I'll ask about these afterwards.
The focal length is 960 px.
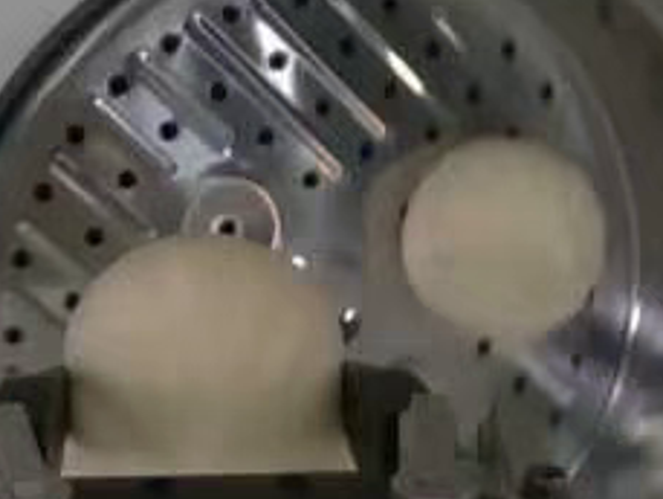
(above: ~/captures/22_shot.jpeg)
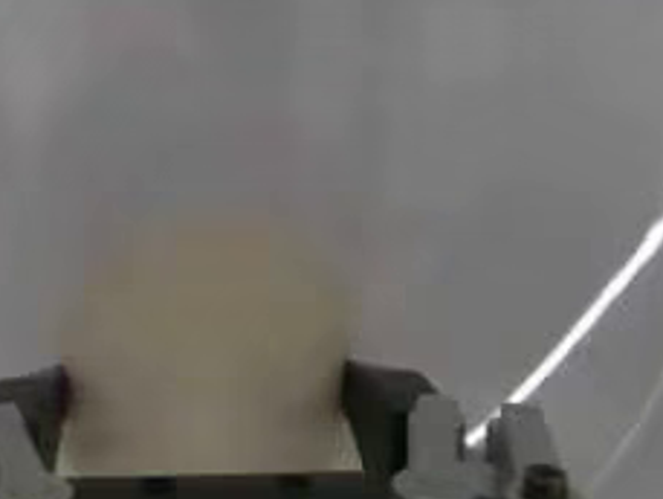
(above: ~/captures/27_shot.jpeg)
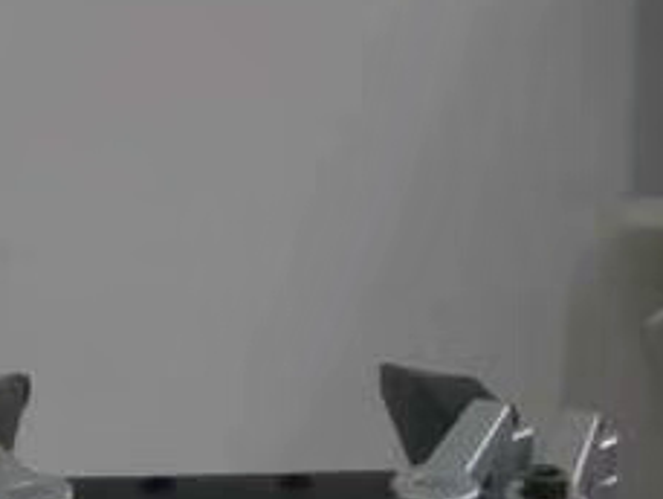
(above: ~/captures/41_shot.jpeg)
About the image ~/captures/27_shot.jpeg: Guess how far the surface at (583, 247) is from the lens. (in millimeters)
275 mm

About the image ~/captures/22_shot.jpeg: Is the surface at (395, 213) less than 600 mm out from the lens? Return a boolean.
true

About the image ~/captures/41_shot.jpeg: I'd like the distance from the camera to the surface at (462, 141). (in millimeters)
595 mm

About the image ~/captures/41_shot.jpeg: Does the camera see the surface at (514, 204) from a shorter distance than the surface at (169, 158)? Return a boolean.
false

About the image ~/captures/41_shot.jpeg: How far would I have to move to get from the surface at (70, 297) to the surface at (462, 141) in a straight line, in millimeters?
253 mm

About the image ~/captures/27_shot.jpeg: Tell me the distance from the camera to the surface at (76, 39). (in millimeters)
249 mm

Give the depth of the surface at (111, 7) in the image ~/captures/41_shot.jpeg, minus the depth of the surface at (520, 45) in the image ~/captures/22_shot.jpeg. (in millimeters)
128 mm

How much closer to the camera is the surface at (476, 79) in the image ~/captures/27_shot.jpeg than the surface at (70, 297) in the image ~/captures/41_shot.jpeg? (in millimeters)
244 mm

